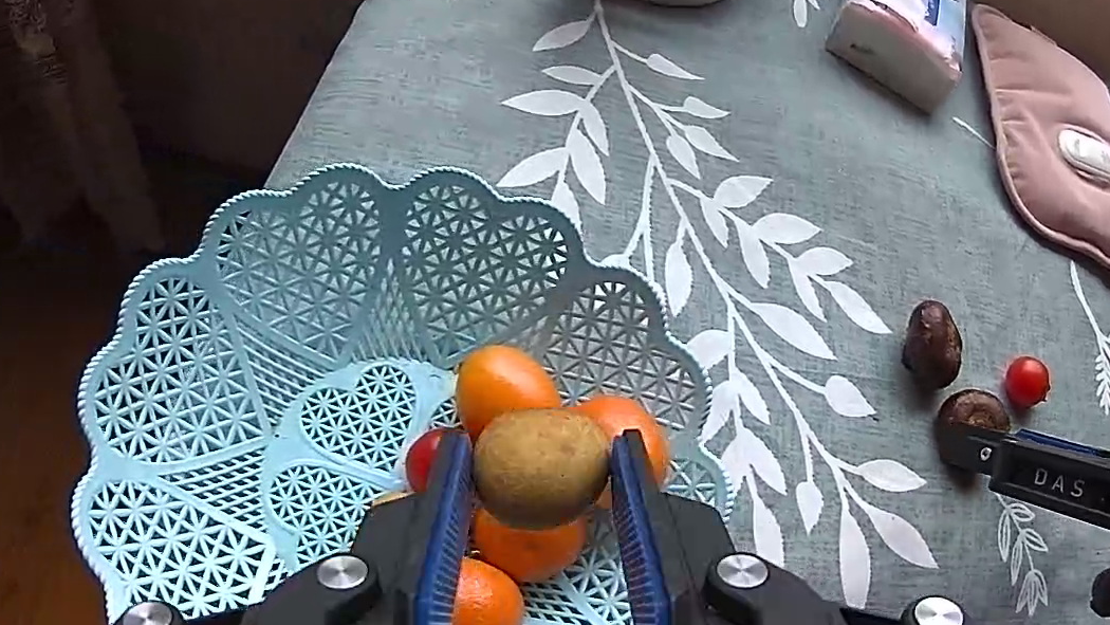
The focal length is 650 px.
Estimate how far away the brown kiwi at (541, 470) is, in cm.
12.5
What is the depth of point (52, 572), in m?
0.751
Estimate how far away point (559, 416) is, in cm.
12.6
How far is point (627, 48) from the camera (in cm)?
36.1
